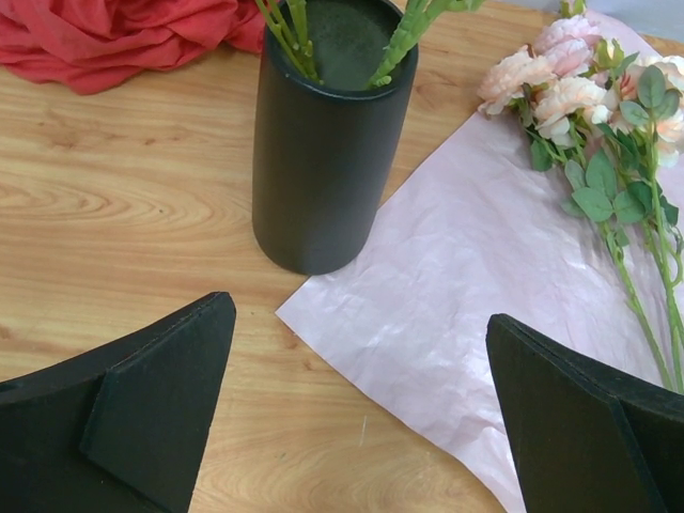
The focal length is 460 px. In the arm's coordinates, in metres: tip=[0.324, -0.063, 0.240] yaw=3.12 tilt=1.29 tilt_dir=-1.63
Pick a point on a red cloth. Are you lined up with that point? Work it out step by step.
Red cloth: pixel (80, 43)
Spot straight below the gripper: (306, 400)
Offset right in the image ≈ -0.204 m
Offset up in the image ≈ 0.259 m
Image right, in the arm's axes = (cos(yaw), sin(yaw)) = (cos(3.12), sin(3.12)) = (-1.000, 0.022)
Image up, in the arm's axes = (-sin(yaw), cos(yaw)) = (-0.022, -1.000)
Move = offset right * image right + offset up * image up = -0.204 * (-1.000, 0.022) + 0.259 * (-0.022, -1.000) = (0.198, -0.263) m
New position = tip + move = (0.324, -0.063) + (0.198, -0.263) = (0.522, -0.326) m
Distance to move = sqrt(0.198^2 + (-0.263)^2) = 0.329 m
Lined up (within 0.02 m)? 0.329 >= 0.02, so no
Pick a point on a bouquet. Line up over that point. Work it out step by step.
Bouquet: pixel (596, 100)
Spot straight below the gripper: (306, 400)
Offset right in the image ≈ 0.247 m
Offset up in the image ≈ 0.270 m
Image right, in the arm's axes = (cos(yaw), sin(yaw)) = (cos(3.12), sin(3.12)) = (-1.000, 0.022)
Image up, in the arm's axes = (-sin(yaw), cos(yaw)) = (-0.022, -1.000)
Move = offset right * image right + offset up * image up = 0.247 * (-1.000, 0.022) + 0.270 * (-0.022, -1.000) = (-0.253, -0.265) m
New position = tip + move = (0.324, -0.063) + (-0.253, -0.265) = (0.071, -0.328) m
Distance to move = sqrt((-0.253)^2 + (-0.265)^2) = 0.366 m
Lined up before moving (within 0.02 m)? 0.366 >= 0.02, so no
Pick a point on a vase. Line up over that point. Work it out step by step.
Vase: pixel (328, 127)
Spot straight below the gripper: (306, 400)
Offset right in the image ≈ -0.009 m (measured in the arm's xy plane; from this camera angle, the point appears right of the landing spot)
Offset up in the image ≈ 0.100 m
Image right, in the arm's axes = (cos(yaw), sin(yaw)) = (cos(3.12), sin(3.12)) = (-1.000, 0.022)
Image up, in the arm's axes = (-sin(yaw), cos(yaw)) = (-0.022, -1.000)
Move = offset right * image right + offset up * image up = -0.009 * (-1.000, 0.022) + 0.100 * (-0.022, -1.000) = (0.007, -0.100) m
New position = tip + move = (0.324, -0.063) + (0.007, -0.100) = (0.331, -0.163) m
Distance to move = sqrt(0.007^2 + (-0.100)^2) = 0.100 m
Lined up before moving (within 0.02 m)? 0.100 >= 0.02, so no
